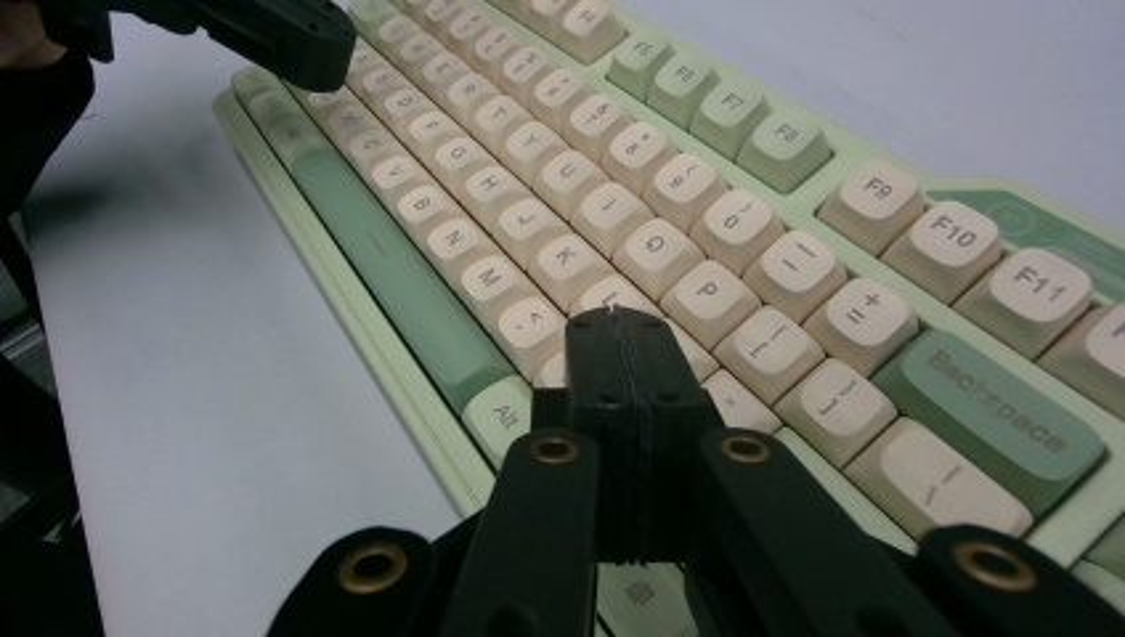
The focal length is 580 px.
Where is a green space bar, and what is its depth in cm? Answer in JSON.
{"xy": [455, 351], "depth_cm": 14.7}
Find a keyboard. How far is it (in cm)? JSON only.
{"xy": [545, 171], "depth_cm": 17.0}
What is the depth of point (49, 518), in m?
0.342
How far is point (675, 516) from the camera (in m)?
0.075
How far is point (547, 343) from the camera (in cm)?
14.1
